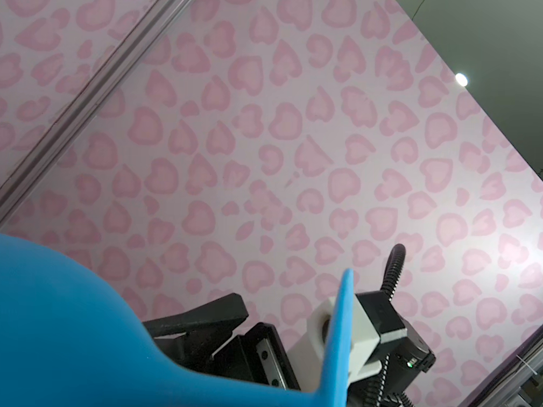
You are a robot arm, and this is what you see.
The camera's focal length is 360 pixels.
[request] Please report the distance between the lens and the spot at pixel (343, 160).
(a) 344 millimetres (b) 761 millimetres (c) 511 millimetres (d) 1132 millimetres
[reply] b
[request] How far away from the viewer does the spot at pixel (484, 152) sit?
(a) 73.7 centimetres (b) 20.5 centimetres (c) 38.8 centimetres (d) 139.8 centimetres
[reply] a
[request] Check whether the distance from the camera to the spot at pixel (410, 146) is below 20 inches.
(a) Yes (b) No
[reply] b
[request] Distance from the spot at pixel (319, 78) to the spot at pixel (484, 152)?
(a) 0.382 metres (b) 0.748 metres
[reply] a
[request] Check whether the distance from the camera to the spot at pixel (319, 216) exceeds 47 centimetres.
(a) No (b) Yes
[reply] b
